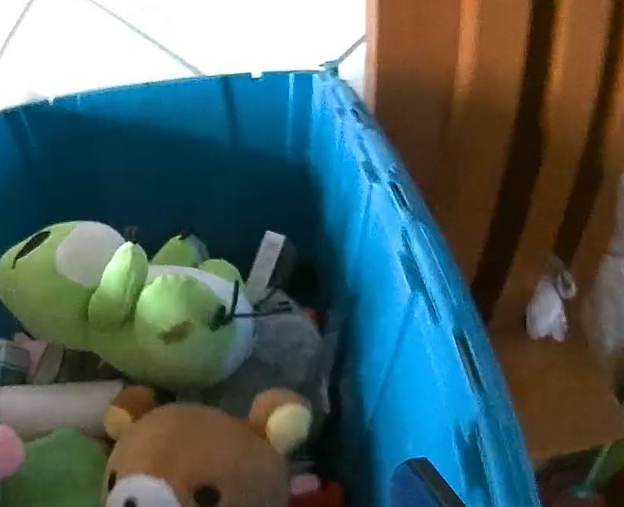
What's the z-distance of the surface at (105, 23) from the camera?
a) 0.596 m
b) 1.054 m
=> a
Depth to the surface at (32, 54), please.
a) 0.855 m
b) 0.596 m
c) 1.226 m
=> b
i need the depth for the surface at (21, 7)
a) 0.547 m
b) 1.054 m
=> a
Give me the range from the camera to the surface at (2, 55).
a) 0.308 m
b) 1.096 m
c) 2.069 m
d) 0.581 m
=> d
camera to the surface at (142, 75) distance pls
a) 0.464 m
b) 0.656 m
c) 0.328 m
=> b
